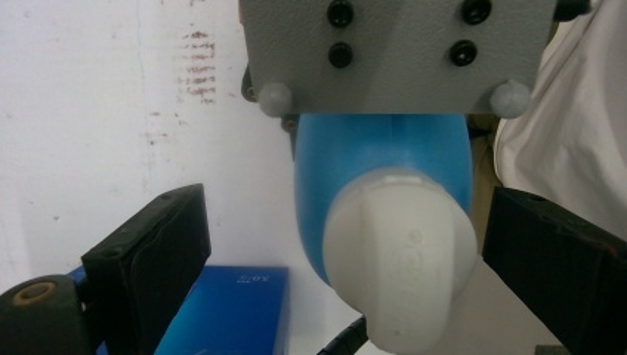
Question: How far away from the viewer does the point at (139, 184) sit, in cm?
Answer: Looks like 36.0 cm.

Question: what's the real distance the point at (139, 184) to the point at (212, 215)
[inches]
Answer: My estimate is 3.5 in.

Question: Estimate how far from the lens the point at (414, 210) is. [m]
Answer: Looks like 0.065 m.

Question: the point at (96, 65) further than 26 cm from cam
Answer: Yes

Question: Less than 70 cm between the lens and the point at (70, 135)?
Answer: Yes

